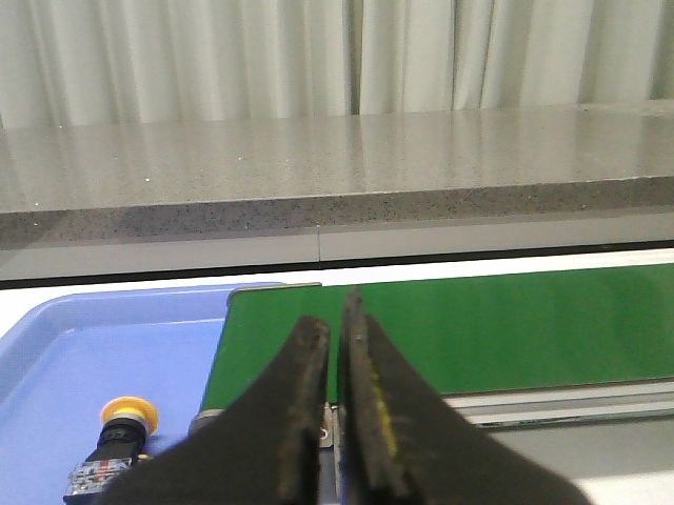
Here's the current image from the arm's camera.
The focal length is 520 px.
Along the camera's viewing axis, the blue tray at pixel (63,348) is 49.2 cm out.
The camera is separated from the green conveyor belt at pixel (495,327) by 37.0 cm.
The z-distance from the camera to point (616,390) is 30.9 cm.
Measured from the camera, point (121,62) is 107.0 cm away.
